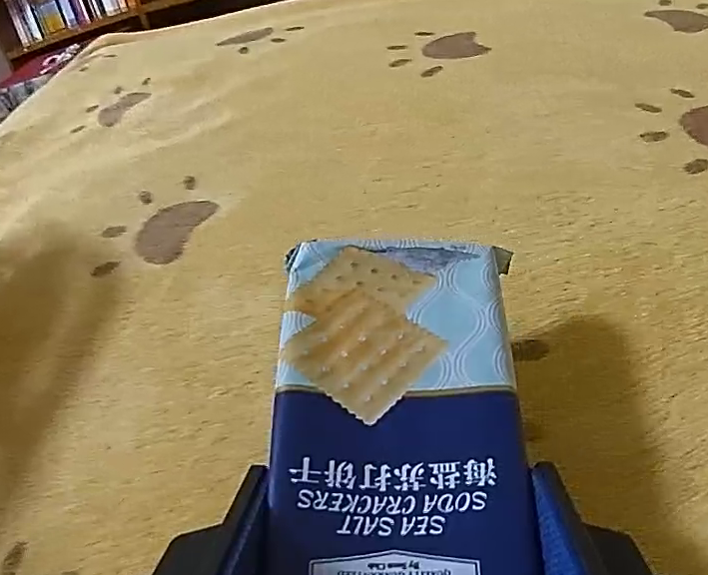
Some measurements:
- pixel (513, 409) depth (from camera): 119 millimetres
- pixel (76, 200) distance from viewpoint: 311 millimetres
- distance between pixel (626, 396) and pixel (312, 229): 136 millimetres
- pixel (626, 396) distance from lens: 150 millimetres
